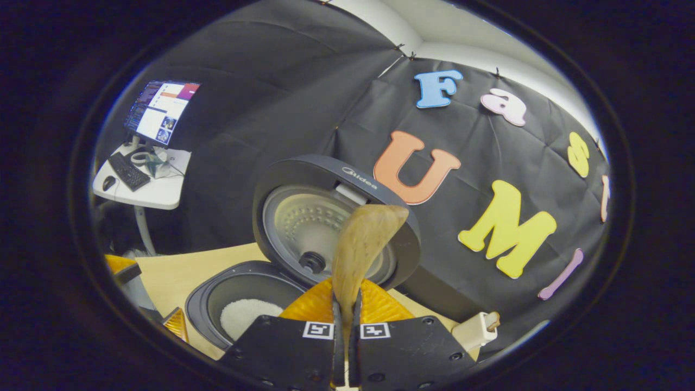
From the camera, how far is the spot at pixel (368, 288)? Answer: 4.4 inches
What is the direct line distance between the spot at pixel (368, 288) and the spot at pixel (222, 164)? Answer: 35.6 inches
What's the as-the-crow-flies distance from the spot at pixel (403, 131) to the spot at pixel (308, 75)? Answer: 22.6 inches
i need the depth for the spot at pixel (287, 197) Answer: 7.6 inches
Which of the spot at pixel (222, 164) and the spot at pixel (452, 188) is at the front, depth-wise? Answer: the spot at pixel (452, 188)
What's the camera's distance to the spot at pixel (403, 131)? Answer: 29.1 inches
